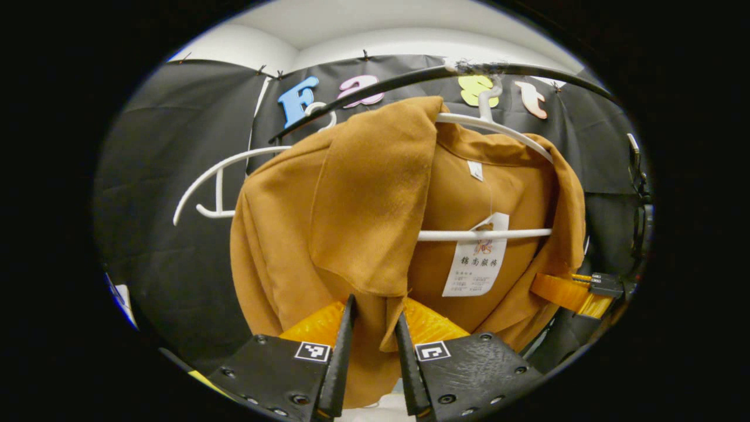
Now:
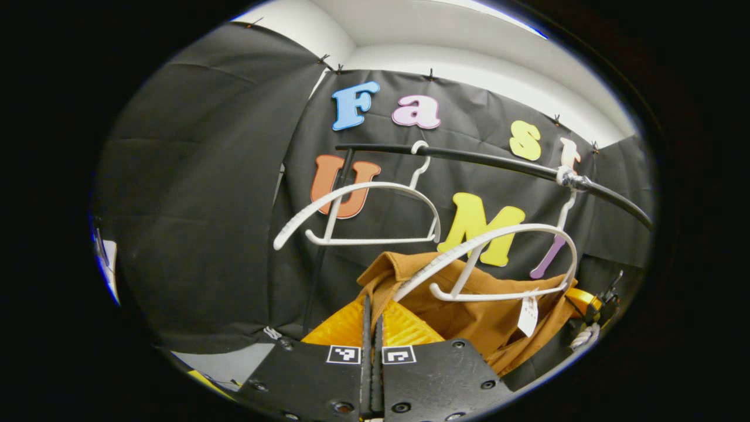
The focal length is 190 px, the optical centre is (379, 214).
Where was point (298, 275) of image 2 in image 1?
hidden
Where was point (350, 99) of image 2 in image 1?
[294, 98]
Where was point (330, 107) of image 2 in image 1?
[278, 111]
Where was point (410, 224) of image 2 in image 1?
hidden
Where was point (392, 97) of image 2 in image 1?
[333, 85]
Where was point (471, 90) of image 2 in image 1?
[408, 58]
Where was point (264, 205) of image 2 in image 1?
hidden
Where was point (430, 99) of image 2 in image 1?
[369, 77]
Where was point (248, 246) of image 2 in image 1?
hidden
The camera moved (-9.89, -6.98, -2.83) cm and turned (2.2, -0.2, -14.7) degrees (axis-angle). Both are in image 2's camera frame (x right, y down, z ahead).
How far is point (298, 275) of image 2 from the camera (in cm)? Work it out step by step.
Match in image 1: hidden, so can't triangulate
Estimated depth ≈ 82.9 cm
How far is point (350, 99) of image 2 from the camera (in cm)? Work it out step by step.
Match in image 1: (294, 98)
Lens distortion: too large to triangulate
Estimated depth ≈ 72.3 cm
